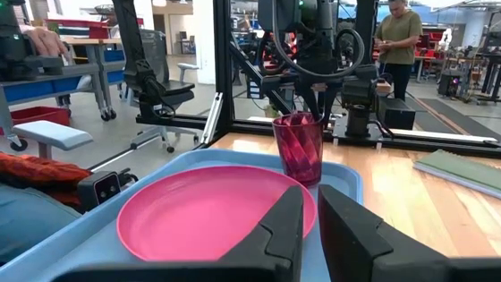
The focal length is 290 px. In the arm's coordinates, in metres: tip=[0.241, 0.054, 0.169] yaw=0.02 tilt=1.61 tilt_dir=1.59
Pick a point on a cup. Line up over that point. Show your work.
Cup: pixel (298, 147)
Going straight down, the gripper lands: below the picture
Gap right in the picture ≈ 0.014 m
Gap up in the picture ≈ 0.358 m
Picture right, in the arm's axes = (cos(yaw), sin(yaw)) = (cos(0.02), sin(0.02)) = (1.000, 0.020)
Picture up, in the arm's axes = (-sin(yaw), cos(yaw)) = (-0.020, 1.000)
Move = gap right × picture right + gap up × picture up = 0.014 × (1.000, 0.020) + 0.358 × (-0.020, 1.000) = (0.007, 0.358) m
Target = tip + move = (0.241, 0.054) + (0.007, 0.358) = (0.248, 0.412) m
Length of the move = √(0.007² + 0.358²) = 0.358 m
Lined up to begin with (within 0.02 m)? 0.358 ≥ 0.02, so no
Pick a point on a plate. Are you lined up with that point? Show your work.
Plate: pixel (210, 209)
Going straight down, the gripper lands: below the picture
Gap right in the picture ≈ -0.114 m
Gap up in the picture ≈ 0.283 m
Picture right, in the arm's axes = (cos(yaw), sin(yaw)) = (cos(0.02), sin(0.02)) = (1.000, 0.020)
Picture up, in the arm's axes = (-sin(yaw), cos(yaw)) = (-0.020, 1.000)
Move = gap right × picture right + gap up × picture up = -0.114 × (1.000, 0.020) + 0.283 × (-0.020, 1.000) = (-0.120, 0.281) m
Target = tip + move = (0.241, 0.054) + (-0.120, 0.281) = (0.121, 0.335) m
Length of the move = √((-0.120)² + 0.281²) = 0.306 m
Lined up (within 0.02 m)? 0.306 ≥ 0.02, so no
